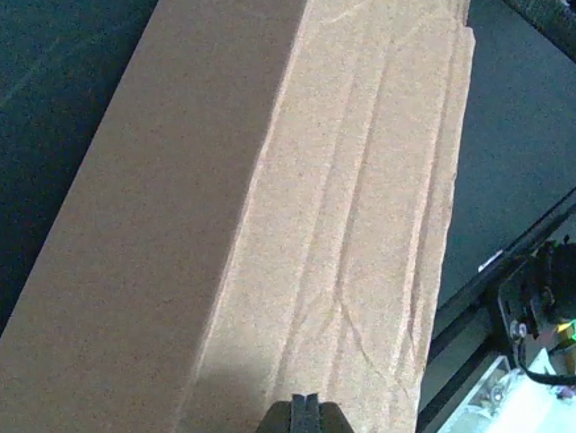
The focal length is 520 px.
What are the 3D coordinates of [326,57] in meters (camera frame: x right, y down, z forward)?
(0.009, -0.037, 0.124)

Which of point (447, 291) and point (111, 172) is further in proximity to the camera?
point (447, 291)

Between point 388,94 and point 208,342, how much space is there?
77 millimetres

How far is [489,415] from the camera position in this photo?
335mm

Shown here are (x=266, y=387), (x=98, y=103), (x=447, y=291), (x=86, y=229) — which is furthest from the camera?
(x=447, y=291)

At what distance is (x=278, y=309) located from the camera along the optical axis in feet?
0.33

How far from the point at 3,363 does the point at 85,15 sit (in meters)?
0.12

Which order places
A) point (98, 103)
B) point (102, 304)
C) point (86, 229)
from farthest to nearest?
point (98, 103) > point (86, 229) > point (102, 304)

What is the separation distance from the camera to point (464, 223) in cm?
35.8

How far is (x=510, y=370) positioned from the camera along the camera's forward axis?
35.8 cm

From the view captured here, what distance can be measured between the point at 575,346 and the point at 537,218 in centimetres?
12.4

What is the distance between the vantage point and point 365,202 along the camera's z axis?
0.12 m

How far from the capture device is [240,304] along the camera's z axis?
97 millimetres

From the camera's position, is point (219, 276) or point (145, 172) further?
point (145, 172)

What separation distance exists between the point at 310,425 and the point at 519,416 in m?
0.35

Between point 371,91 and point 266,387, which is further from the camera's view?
point 371,91

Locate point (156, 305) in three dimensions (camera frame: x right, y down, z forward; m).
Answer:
(-0.027, 0.018, 0.104)

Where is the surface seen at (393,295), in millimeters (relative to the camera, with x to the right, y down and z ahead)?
(25, 18, 120)

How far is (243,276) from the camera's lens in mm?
99

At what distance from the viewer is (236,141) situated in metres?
0.12

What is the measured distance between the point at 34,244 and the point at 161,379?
9.6 centimetres

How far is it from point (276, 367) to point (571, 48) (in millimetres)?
143

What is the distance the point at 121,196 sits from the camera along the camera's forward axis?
0.14 meters
